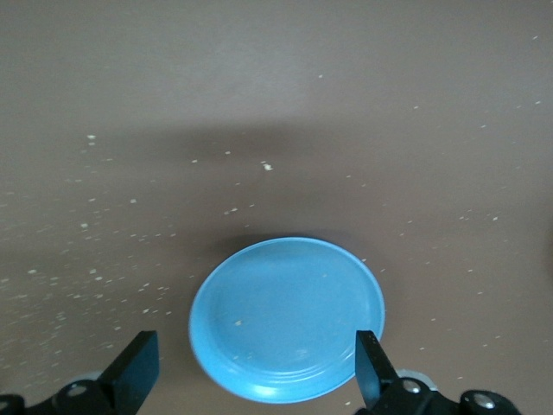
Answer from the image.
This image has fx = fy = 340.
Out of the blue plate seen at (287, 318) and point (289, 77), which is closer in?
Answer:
Point (289, 77)
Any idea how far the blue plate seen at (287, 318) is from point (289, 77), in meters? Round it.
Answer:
0.24 m
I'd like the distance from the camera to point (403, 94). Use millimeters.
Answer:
309 mm
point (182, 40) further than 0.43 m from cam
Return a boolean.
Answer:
False
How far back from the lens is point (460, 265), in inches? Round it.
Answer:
15 in
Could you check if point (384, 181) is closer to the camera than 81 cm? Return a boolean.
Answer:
True
